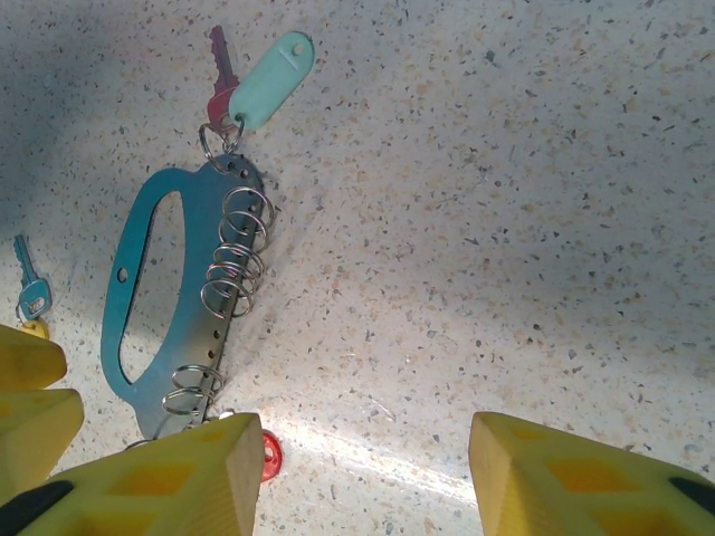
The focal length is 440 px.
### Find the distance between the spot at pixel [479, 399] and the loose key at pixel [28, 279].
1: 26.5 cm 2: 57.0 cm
1

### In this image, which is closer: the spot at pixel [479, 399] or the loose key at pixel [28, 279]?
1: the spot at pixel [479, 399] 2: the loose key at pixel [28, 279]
1

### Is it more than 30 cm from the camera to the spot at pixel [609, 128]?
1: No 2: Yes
1

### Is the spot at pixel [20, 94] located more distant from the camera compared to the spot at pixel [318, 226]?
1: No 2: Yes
2

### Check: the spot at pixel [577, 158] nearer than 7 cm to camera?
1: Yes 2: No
2

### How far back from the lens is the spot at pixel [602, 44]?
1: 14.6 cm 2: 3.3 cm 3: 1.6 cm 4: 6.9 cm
1

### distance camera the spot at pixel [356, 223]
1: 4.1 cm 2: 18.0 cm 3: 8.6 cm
2

